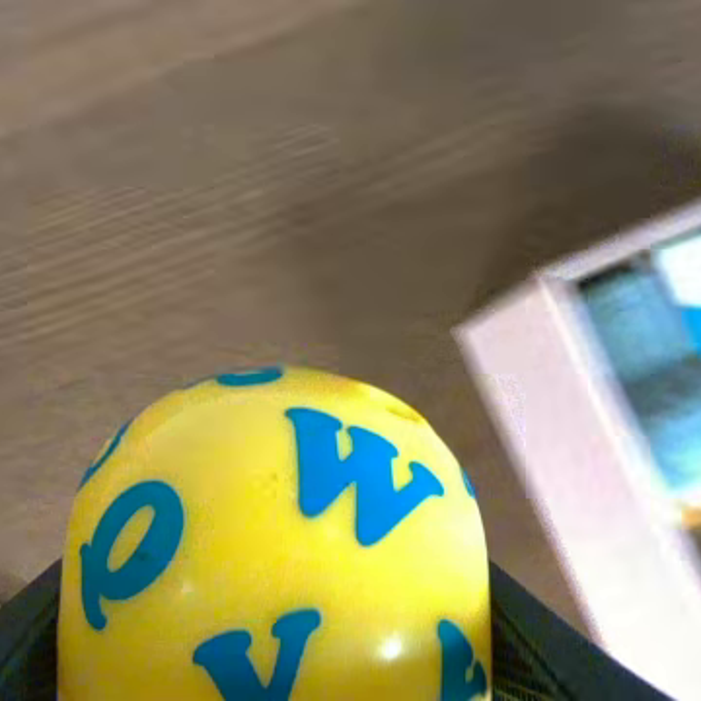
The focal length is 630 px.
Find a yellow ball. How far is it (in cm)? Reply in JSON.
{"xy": [279, 557], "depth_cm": 6.7}
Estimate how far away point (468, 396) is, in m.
0.30
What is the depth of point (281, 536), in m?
0.07
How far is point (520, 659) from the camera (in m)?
0.07
